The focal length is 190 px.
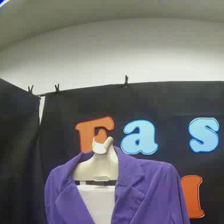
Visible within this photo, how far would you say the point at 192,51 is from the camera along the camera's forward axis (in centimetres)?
203.4

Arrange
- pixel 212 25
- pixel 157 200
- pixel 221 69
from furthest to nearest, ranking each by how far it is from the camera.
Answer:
pixel 212 25 > pixel 221 69 > pixel 157 200

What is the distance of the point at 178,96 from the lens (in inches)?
50.92

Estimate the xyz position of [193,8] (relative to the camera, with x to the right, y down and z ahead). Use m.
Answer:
(0.806, -1.636, 2.106)

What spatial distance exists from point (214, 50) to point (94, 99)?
1.57m

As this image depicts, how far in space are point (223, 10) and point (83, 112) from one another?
7.287 feet

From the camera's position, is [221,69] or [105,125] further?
[221,69]

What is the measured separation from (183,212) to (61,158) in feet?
3.54

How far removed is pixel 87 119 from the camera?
4.625 ft

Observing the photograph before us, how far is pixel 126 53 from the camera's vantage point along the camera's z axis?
2.21 metres

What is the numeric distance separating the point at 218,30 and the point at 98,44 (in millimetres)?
1554

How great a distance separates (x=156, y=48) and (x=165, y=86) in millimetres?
1024

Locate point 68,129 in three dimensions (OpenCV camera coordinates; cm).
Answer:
(-33.9, 12.9, 142.9)

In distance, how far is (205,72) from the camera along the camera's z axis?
1.88 m

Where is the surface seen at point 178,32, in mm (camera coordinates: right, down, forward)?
(691, -1187, 2205)

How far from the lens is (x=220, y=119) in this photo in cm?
112.9

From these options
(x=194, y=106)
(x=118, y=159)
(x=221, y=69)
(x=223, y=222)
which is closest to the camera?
(x=118, y=159)

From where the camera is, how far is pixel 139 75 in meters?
2.04

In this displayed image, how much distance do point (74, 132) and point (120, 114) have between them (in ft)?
1.23

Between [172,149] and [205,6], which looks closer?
[172,149]

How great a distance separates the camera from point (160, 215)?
0.44 m

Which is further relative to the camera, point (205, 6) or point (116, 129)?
point (205, 6)

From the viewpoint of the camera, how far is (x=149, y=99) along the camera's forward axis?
1343 millimetres
